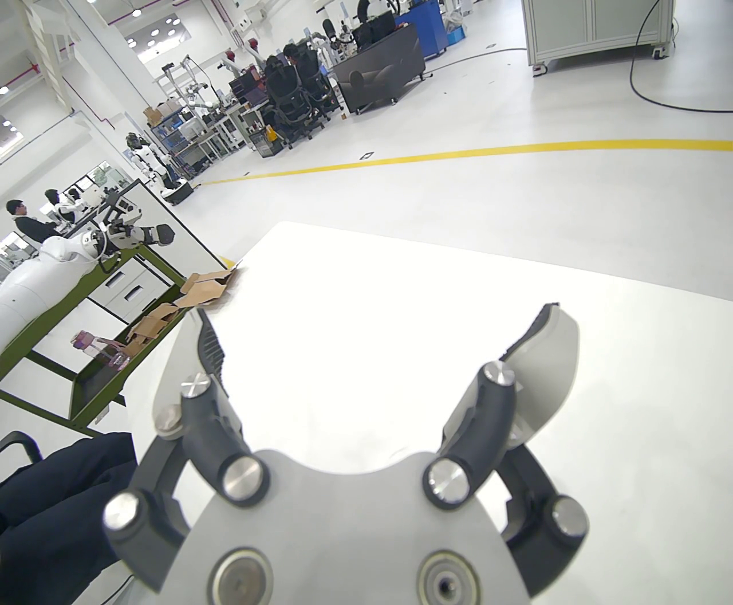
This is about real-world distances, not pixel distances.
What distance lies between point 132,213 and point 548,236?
1.468 meters

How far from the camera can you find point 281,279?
0.608m

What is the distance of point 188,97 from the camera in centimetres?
469.4

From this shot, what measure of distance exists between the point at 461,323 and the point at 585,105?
7.445ft

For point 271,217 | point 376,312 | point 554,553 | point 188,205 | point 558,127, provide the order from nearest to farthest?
point 554,553 → point 376,312 → point 558,127 → point 271,217 → point 188,205

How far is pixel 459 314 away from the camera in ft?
1.182

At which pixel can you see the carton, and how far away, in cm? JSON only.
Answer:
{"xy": [207, 287], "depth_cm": 69.4}

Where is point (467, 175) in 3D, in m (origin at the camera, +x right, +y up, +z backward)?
(0.708, 0.695, -1.701)

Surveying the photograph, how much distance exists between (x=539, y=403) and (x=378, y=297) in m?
0.375

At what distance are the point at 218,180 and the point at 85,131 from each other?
2.705 meters

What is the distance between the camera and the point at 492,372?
7.4cm

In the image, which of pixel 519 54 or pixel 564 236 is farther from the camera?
pixel 519 54

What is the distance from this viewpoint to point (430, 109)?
2.827 meters

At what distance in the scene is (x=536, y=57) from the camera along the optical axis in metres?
2.212

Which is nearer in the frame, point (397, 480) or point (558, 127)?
point (397, 480)

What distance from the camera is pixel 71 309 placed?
764 mm

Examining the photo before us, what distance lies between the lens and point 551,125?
1.660 m

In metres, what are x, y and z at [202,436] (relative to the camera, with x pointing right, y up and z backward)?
(-0.038, -0.037, -0.065)
